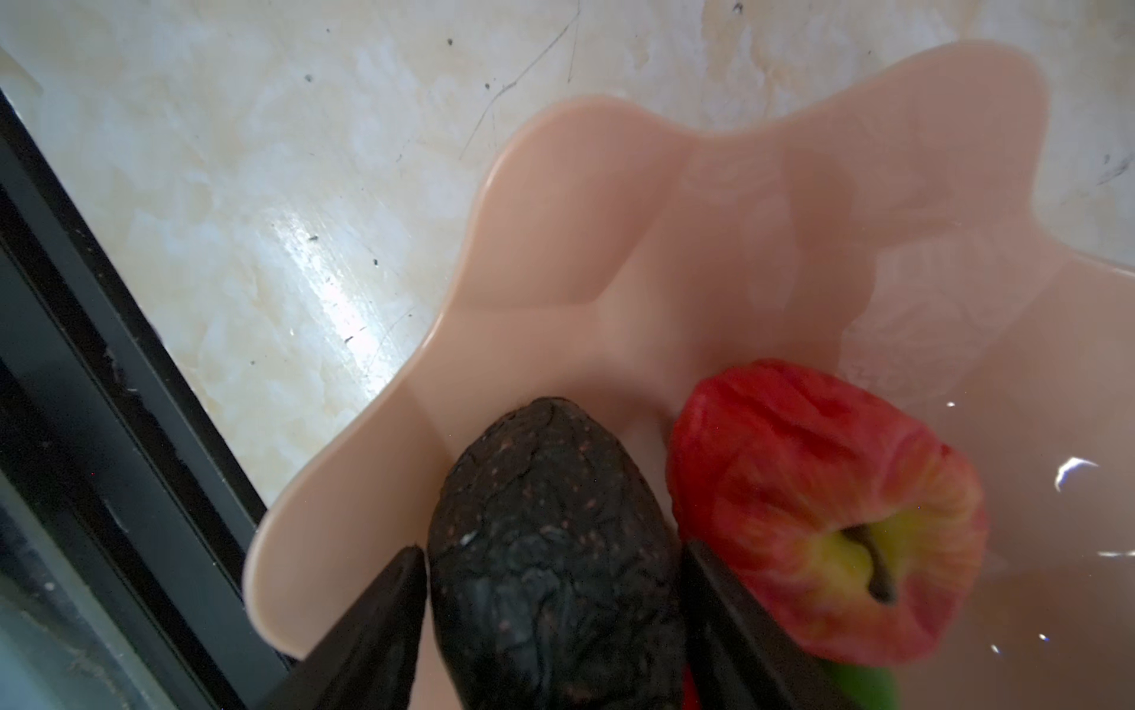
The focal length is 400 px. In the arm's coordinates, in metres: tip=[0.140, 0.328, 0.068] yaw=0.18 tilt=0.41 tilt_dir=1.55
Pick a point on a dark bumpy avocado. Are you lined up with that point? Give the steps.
Dark bumpy avocado: at (569, 644)
Where the gripper would land: (546, 563)
Gap right in the image ≈ 0.001 m
Gap up in the image ≈ 0.006 m, ignoring height (the point only appears below the landing spot because of the viewpoint)
Image right, in the arm's axes = (cos(yaw), sin(yaw)) = (cos(0.18), sin(0.18)) = (0.984, 0.179)
Image up, in the arm's axes = (-sin(yaw), cos(yaw)) = (-0.179, 0.984)
Move = gap right * image right + gap up * image up = 0.001 * (0.984, 0.179) + 0.006 * (-0.179, 0.984) = (0.000, 0.006) m
Goal = tip + move = (0.140, 0.328) + (0.000, 0.006) = (0.140, 0.334) m
Distance to move = sqrt(0.000^2 + 0.006^2) = 0.006 m
Lined up (within 0.02 m)? 0.006 < 0.02, so yes
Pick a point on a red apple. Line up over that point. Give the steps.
Red apple: at (821, 489)
Where the gripper would land: (546, 563)
Gap right in the image ≈ 0.060 m
Gap up in the image ≈ 0.019 m
Image right, in the arm's axes = (cos(yaw), sin(yaw)) = (cos(0.18), sin(0.18)) = (0.984, 0.179)
Image up, in the arm's axes = (-sin(yaw), cos(yaw)) = (-0.179, 0.984)
Move = gap right * image right + gap up * image up = 0.060 * (0.984, 0.179) + 0.019 * (-0.179, 0.984) = (0.056, 0.029) m
Goal = tip + move = (0.140, 0.328) + (0.056, 0.029) = (0.196, 0.357) m
Distance to move = sqrt(0.056^2 + 0.029^2) = 0.063 m
Lined up to begin with (within 0.02 m)? 0.063 >= 0.02, so no
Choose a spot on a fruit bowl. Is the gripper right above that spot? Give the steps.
Fruit bowl: at (837, 240)
Where the gripper would land: (546, 563)
Gap right in the image ≈ 0.089 m
Gap up in the image ≈ 0.074 m
Image right, in the arm's axes = (cos(yaw), sin(yaw)) = (cos(0.18), sin(0.18)) = (0.984, 0.179)
Image up, in the arm's axes = (-sin(yaw), cos(yaw)) = (-0.179, 0.984)
Move = gap right * image right + gap up * image up = 0.089 * (0.984, 0.179) + 0.074 * (-0.179, 0.984) = (0.074, 0.089) m
Goal = tip + move = (0.140, 0.328) + (0.074, 0.089) = (0.214, 0.417) m
Distance to move = sqrt(0.074^2 + 0.089^2) = 0.116 m
Lined up (within 0.02 m)? 0.116 >= 0.02, so no
